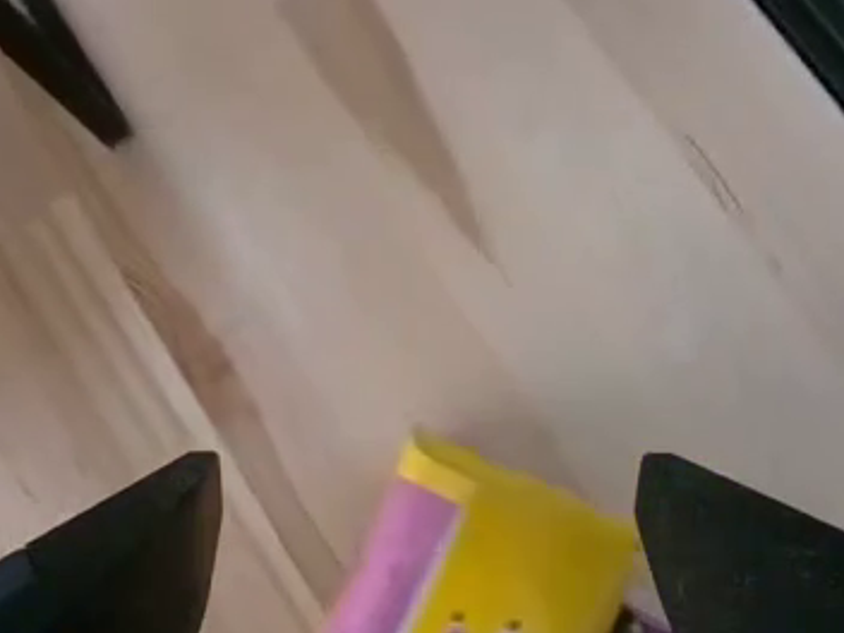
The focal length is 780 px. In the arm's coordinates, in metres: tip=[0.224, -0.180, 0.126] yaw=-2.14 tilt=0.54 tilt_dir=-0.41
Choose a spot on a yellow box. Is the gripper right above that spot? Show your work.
Yellow box: pixel (466, 617)
Going straight down, the gripper lands at: (442, 494)
Offset right in the picture ~ 0.003 m
Offset up in the picture ~ -0.018 m
Picture right, in the arm's axes = (cos(yaw), sin(yaw)) = (cos(-2.14), sin(-2.14)) = (-0.539, -0.842)
Picture up, in the arm's axes = (-sin(yaw), cos(yaw)) = (0.842, -0.539)
Move = offset right * picture right + offset up * picture up = 0.003 * (-0.539, -0.842) + (-0.018) * (0.842, -0.539) = (-0.017, 0.007) m
Target = tip + move = (0.224, -0.180) + (-0.017, 0.007) = (0.207, -0.173) m
Length of the move = sqrt((-0.017)**2 + 0.007**2) = 0.018 m
Lined up (within 0.02 m)? 0.018 < 0.02, so yes
